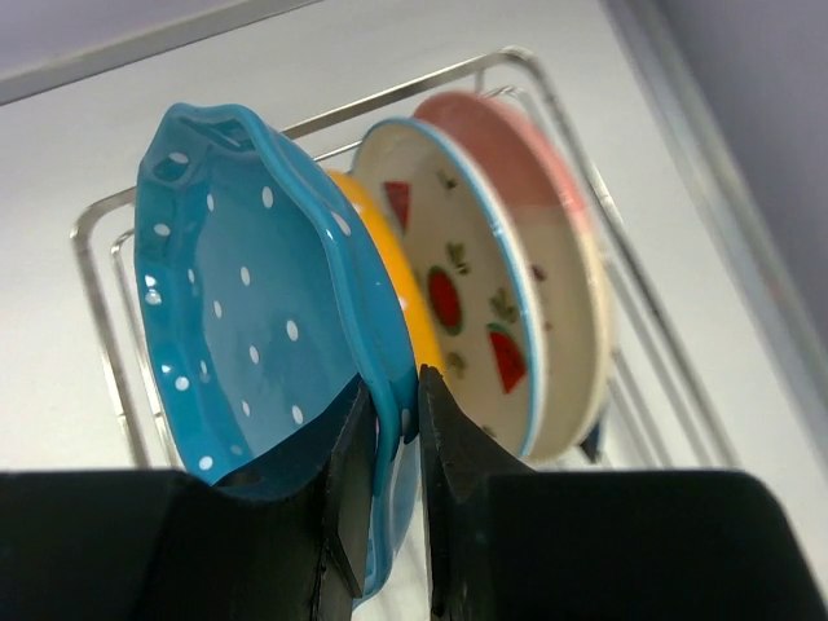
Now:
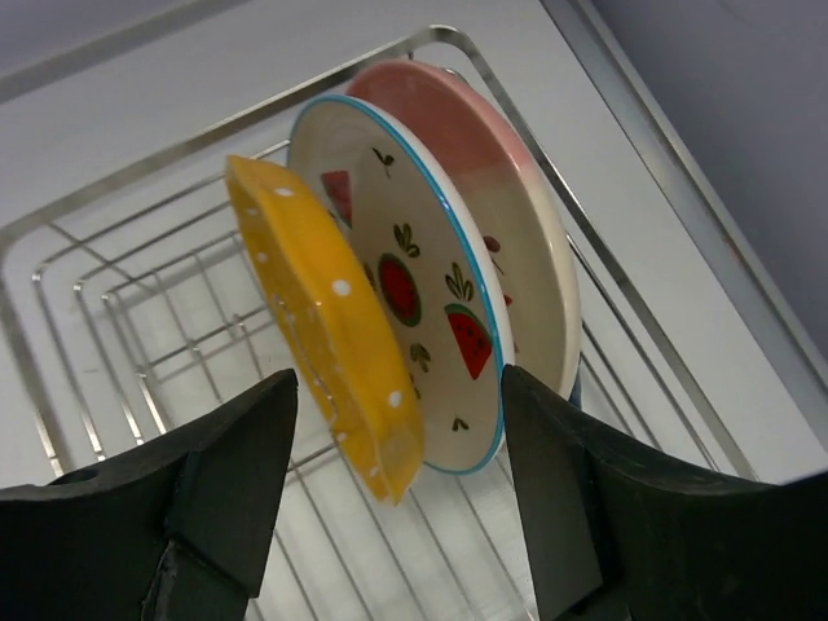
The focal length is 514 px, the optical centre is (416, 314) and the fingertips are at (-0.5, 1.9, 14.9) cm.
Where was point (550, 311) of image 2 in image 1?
[584, 342]
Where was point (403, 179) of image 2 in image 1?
[461, 203]
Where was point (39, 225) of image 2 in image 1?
[122, 203]
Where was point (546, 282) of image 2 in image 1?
[584, 315]
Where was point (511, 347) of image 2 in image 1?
[545, 372]
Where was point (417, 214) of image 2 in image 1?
[471, 237]
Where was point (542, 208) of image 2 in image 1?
[590, 253]
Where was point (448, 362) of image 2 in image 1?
[483, 374]
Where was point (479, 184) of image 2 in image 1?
[533, 218]
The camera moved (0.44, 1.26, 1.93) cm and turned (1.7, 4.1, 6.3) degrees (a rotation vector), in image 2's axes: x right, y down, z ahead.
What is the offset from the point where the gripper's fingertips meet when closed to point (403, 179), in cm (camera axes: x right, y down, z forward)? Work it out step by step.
Match in image 1: (461, 203)
Lens distortion: small
Corrected for the turn = (461, 203) rotated by (-1.7, -4.1, -6.3) degrees = (413, 217)
Disparity in y = 217 − 179 = 38 px
Pixels from centre = 217 − 314 = -97 px
Depth = (focal length × move down − pixels from centre × move ahead) / disparity = (514 × 1.26 − (-97) × 1.93) / 38 = (647.64 − (-187.21)) / 38 = 834.85 / 38 = 22.0 cm
Right of the camera = (x − centre x) × depth / focal length = (403 − 416) × 22.0 / 514 = -0.6 cm
Down from the camera = (y − centre y) × depth / focal length = (179 − 314) × 22.0 / 514 = -5.8 cm
From the fingertips = (right, down, depth) − fingertips = (-0.6, -5.8, 22.0) − (-0.5, 1.9, 14.9) = (-0.1, -7.7, 7.1) cm
Would the fingertips close on that exact spot? no
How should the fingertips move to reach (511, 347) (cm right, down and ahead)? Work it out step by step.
Match in image 1: (545, 372)
Lens distortion: small
Corrected for the turn = (545, 372) rotated by (-1.7, -4.1, -6.3) degrees = (513, 374)
Disparity in y = 374 − 347 = 27 px
Pixels from centre = 374 − 314 = 60 px
Depth = (focal length × move down − pixels from centre × move ahead) / disparity = (514 × 1.26 − 60 × 1.93) / 27 = (647.64 − 115.8) / 27 = 531.84 / 27 = 19.7 cm
Right of the camera = (x − centre x) × depth / focal length = (511 − 416) × 19.7 / 514 = 3.6 cm
Down from the camera = (y − centre y) × depth / focal length = (347 − 314) × 19.7 / 514 = 1.3 cm
From the fingertips = (right, down, depth) − fingertips = (3.6, 1.3, 19.7) − (-0.5, 1.9, 14.9) = (4.1, -0.6, 4.8) cm
Would the fingertips close on that exact spot? no
